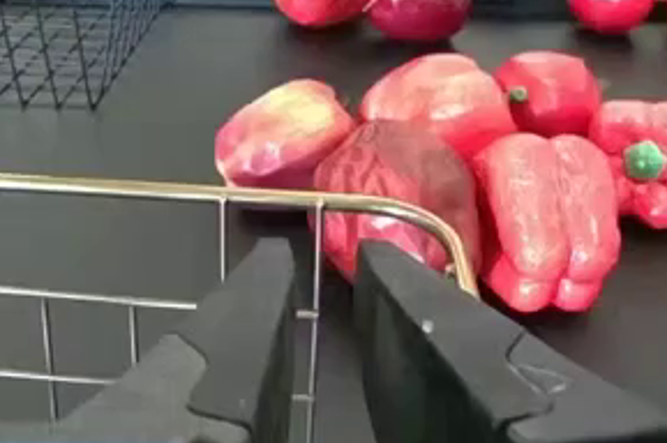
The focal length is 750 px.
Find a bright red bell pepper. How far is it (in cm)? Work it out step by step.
Location: (552, 86)
Edges: (506, 93), (598, 93)
Size in the image = 598 - 506 = 92 px
Real size ~ 5.0 cm
Distance from the camera = focal length * real size / size in the image = 750 * 5.0 / 92 = 40.8 cm
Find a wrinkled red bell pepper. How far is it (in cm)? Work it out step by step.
Location: (545, 178)
Edges: (542, 139), (556, 305)
Size in the image = sqrt((556 - 542)**2 + (305 - 139)**2) = 167 px
Real size ~ 7.5 cm
Distance from the camera = focal length * real size / size in the image = 750 * 7.5 / 167 = 33.7 cm
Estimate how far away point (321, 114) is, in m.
0.384
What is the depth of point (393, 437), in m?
0.087
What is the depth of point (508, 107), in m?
0.416
